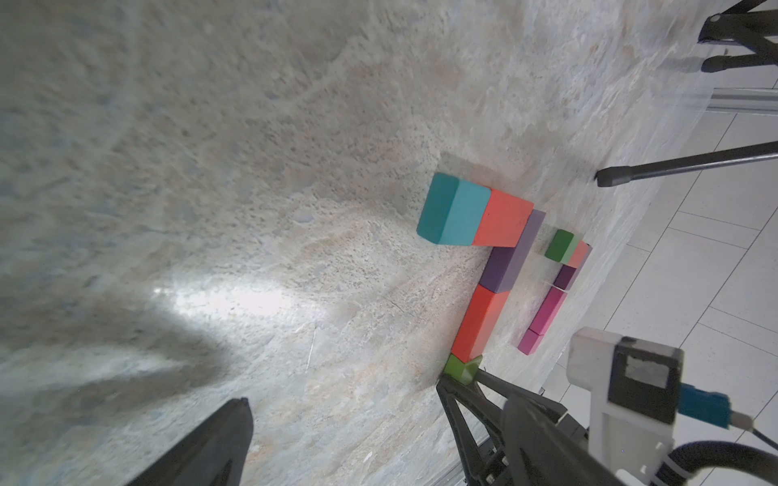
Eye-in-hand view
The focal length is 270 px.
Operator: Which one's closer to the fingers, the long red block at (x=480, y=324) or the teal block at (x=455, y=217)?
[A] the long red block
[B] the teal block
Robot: B
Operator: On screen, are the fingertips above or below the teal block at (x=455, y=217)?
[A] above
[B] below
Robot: B
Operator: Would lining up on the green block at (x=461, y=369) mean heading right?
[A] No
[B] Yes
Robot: B
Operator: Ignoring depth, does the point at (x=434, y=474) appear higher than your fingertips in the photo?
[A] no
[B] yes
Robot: A
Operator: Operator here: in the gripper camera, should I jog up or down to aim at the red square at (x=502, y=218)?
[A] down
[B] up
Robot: B
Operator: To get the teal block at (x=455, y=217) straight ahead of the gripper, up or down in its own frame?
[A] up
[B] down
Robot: A
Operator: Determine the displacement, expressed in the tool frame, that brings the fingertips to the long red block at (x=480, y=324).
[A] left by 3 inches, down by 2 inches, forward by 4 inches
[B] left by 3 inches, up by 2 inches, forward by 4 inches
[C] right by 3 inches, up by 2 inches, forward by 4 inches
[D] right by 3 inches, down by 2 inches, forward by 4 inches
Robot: D
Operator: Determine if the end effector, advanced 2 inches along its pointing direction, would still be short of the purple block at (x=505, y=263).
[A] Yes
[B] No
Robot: A
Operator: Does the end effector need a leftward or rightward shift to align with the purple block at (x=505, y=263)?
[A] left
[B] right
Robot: B
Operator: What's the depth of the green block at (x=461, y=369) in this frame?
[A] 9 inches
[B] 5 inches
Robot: A
